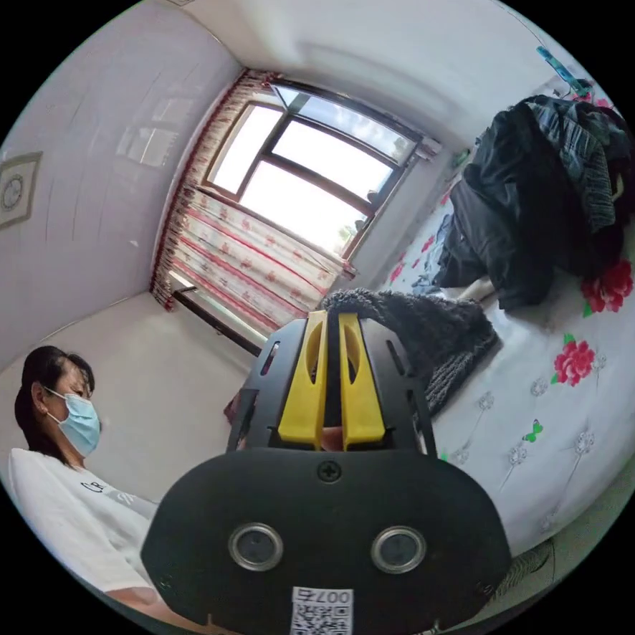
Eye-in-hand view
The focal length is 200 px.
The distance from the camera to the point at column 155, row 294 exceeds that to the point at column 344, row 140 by 0.84 meters.
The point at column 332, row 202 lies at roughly 2.08 meters from the camera.
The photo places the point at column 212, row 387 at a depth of 2.20 meters.
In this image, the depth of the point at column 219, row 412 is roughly 2.02 meters.
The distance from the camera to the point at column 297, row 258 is 2.11 meters.
